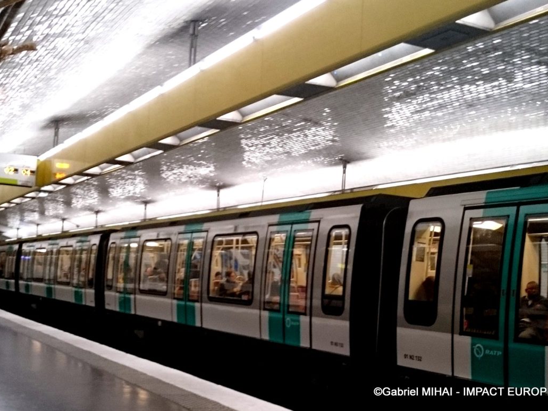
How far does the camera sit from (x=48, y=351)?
30.9 feet

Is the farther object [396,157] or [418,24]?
[396,157]

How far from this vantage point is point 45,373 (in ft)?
24.6

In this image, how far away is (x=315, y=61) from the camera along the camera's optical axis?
6739 mm

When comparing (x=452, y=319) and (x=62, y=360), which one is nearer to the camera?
(x=452, y=319)

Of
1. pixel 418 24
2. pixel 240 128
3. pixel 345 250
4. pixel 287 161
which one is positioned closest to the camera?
pixel 418 24

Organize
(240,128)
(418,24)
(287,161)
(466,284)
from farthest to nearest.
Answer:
(287,161) → (240,128) → (466,284) → (418,24)

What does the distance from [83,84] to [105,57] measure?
66.7 inches

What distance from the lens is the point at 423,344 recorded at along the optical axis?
693cm

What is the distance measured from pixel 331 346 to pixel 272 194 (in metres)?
8.77

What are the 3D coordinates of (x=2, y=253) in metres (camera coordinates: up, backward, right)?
(-2.31, -30.03, -12.97)

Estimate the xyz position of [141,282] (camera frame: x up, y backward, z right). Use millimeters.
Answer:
(-1765, -14504, -3065)

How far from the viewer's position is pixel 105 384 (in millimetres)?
6959

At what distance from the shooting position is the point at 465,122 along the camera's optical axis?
9574mm

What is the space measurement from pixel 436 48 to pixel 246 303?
5729mm

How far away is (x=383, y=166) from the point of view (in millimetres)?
12893

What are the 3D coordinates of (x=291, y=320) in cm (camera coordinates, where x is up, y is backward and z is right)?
(-168, -915, 26)

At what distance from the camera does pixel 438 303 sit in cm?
681

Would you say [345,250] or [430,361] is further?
[345,250]

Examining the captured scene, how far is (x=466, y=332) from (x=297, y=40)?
3.63 m

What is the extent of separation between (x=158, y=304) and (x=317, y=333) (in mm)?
5763

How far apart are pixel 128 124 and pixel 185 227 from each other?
2.49 meters

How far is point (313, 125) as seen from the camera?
10.4m
